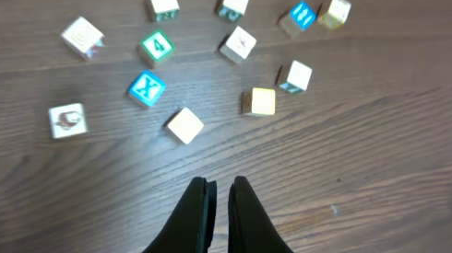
Prompt: Quick one: in the image, is the yellow cube at pixel 259,97 right of the butterfly cube at pixel 66,115 or left of it?
Response: right

Prompt: Is the gripper's fingertip position past the yellow cube at pixel 259,97 after moving 300 mm forward?
Response: yes

